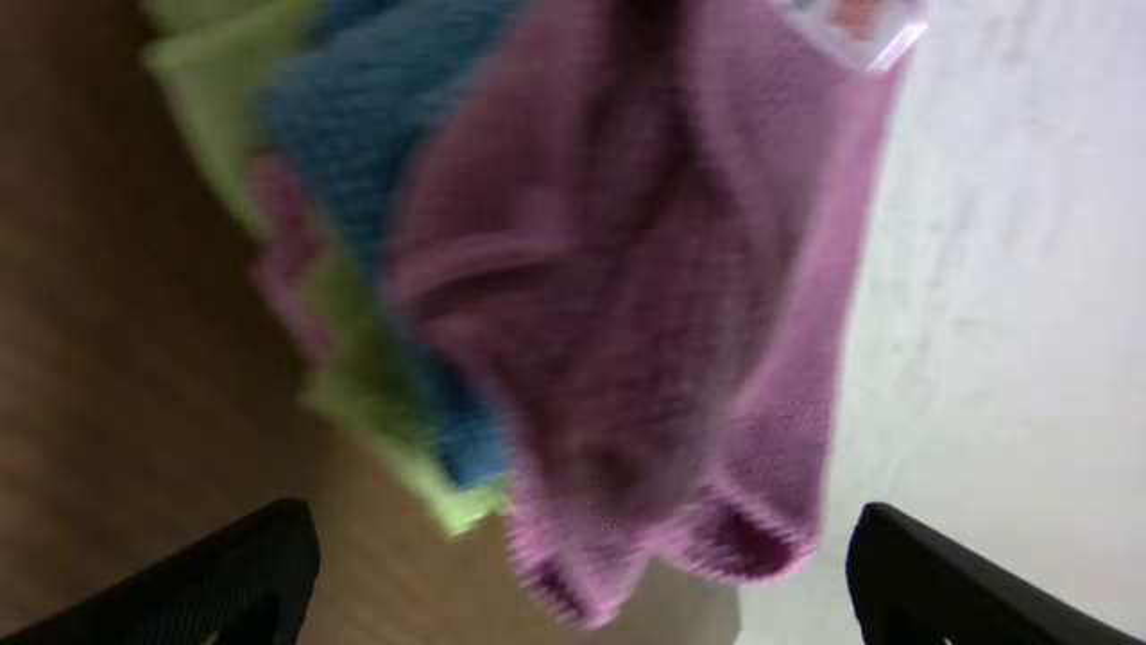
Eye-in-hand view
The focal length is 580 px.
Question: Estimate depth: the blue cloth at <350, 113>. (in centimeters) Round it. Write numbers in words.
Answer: ten centimetres

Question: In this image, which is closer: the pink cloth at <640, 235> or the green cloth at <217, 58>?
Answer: the pink cloth

